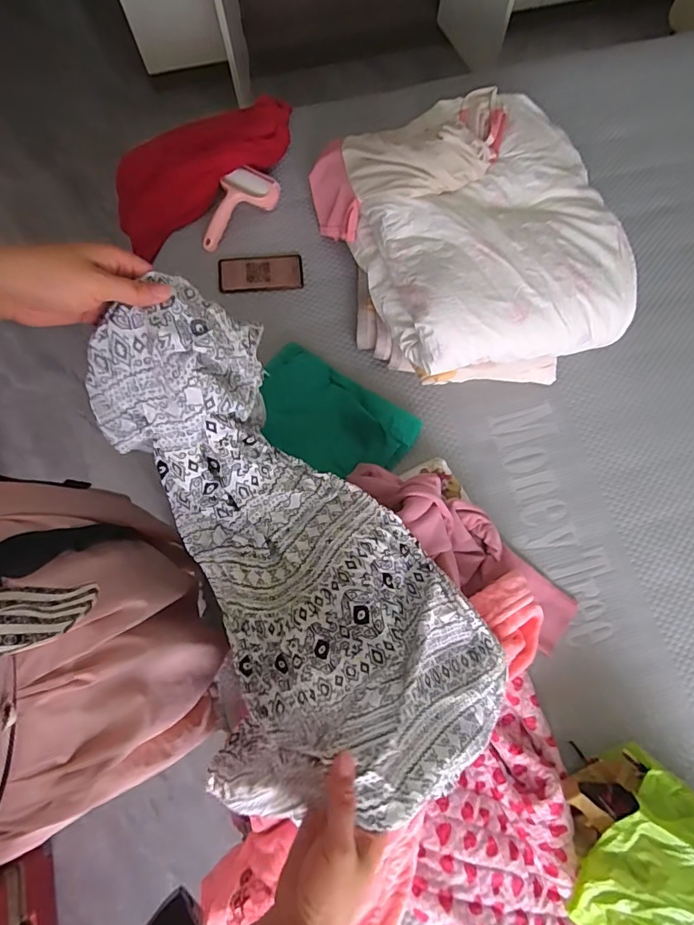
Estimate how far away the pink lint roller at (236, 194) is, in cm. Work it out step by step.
Edges: (202, 241), (280, 186)
Physical span across the view ≈ 18.5 cm
Apparent span = √((280 - 202)² + (241 - 186)²) = 95 px
Focal length ≈ 480 px
Distance from the camera = focal length × physical span / apparent span = 480 × 18.5 / 95 = 93.5 cm
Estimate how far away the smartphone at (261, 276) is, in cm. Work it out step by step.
Edges: (218, 277), (303, 271)
Physical span across the view ≈ 16.3 cm
Apparent span = √((303 - 218)² + (277 - 271)²) = 85 px
Distance from the camera = focal length × physical span / apparent span = 480 × 16.3 / 85 = 92.0 cm
